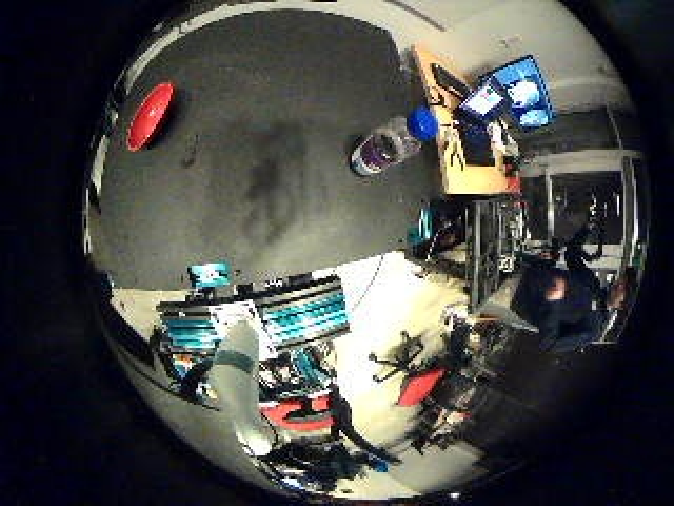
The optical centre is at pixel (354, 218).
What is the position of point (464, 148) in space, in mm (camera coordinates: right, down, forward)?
(407, -276, 559)

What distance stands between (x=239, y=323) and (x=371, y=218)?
1.426ft

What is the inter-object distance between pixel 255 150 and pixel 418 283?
5.491ft

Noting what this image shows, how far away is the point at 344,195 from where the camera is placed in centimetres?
34.2

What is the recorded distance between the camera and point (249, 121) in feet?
0.847

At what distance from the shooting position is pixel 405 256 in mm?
1281

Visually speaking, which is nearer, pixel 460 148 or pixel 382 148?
pixel 382 148

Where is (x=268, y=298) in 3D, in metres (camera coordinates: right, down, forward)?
(-0.243, 0.207, 0.346)

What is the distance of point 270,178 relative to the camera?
28.0cm

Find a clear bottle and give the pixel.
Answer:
[388, 142]

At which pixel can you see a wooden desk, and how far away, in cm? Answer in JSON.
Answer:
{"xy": [468, 180], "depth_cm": 57.4}

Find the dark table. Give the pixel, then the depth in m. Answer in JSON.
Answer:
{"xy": [264, 127], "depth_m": 0.272}

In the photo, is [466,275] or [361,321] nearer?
[466,275]

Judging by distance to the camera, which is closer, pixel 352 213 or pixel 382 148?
pixel 382 148

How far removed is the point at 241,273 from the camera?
0.818ft

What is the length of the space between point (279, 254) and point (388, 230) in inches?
9.77

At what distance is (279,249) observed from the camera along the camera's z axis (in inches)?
11.16

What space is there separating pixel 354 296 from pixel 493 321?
5.558 ft

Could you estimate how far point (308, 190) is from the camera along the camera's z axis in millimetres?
311

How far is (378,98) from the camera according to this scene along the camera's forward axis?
15.14 inches
